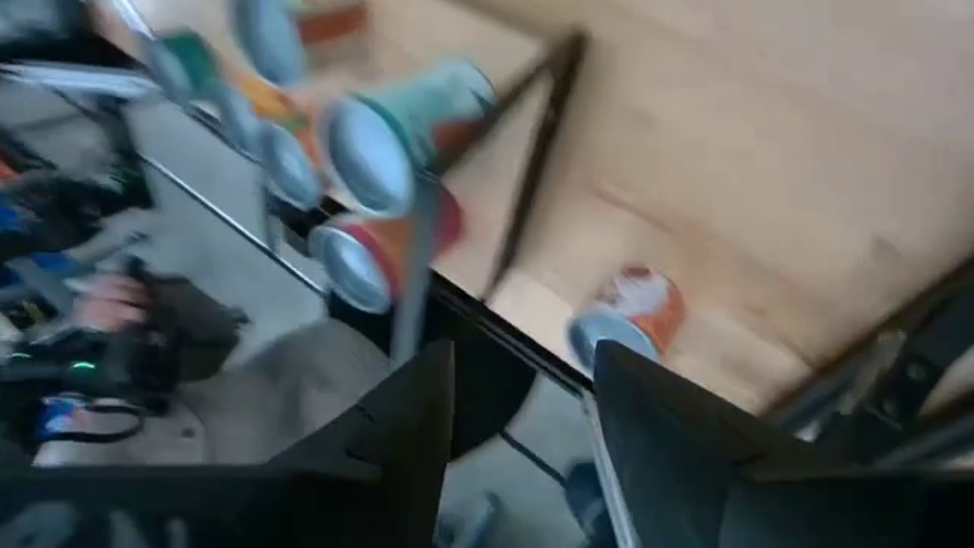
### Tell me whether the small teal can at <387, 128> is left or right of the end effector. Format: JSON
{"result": "left"}

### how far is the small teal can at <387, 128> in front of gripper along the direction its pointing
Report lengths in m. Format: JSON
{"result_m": 0.161}

